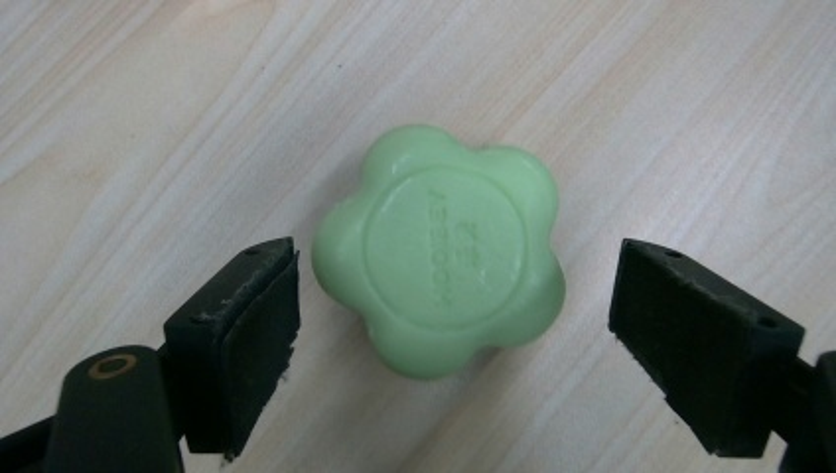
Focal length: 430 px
- depth at the green soap (centimeters): 10.0
- the green soap grip opening (centimeters): 5.7
